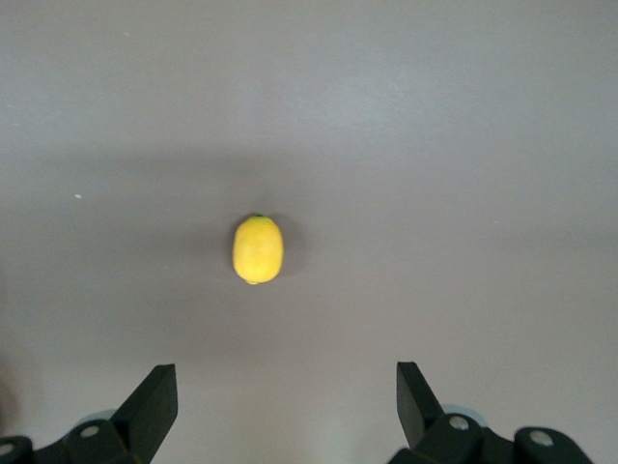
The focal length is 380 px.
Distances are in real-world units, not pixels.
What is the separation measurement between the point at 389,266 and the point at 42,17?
52.2 centimetres

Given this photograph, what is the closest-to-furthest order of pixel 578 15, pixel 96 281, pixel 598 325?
pixel 578 15, pixel 96 281, pixel 598 325

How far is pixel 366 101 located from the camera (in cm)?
46.2

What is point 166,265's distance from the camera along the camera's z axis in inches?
20.23

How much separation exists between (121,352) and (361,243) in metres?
0.387

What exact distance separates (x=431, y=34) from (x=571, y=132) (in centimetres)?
22.4

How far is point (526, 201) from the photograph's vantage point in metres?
0.503

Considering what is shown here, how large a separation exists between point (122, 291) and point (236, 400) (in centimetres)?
23.8

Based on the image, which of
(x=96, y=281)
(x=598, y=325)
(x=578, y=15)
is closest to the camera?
(x=578, y=15)

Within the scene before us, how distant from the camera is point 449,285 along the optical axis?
0.534m

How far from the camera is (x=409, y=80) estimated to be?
45.7 cm

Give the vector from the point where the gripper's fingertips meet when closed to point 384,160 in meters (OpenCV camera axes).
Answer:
(0.106, -0.153, 0.319)

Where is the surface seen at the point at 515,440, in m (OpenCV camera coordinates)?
(0.055, 0.055, 0.099)

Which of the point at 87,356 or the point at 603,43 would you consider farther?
the point at 87,356

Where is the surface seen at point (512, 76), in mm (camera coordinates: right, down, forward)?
(249, -194, 459)

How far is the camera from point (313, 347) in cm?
55.5

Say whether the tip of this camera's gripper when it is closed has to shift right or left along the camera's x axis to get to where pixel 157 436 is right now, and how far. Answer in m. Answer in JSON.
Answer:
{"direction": "left", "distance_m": 0.043}

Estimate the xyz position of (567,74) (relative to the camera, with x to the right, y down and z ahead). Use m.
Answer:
(0.318, -0.197, 0.459)

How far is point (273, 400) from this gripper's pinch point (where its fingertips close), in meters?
0.462

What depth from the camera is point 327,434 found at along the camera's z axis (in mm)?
599

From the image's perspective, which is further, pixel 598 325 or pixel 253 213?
pixel 598 325

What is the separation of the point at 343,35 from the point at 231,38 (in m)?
0.133

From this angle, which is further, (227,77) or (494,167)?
(494,167)

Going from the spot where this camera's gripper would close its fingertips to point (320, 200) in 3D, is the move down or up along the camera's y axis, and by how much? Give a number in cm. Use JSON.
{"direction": "up", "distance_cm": 10.3}

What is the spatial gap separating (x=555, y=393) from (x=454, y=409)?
16.3 cm

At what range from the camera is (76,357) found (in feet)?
1.798

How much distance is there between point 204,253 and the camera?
20.13 inches
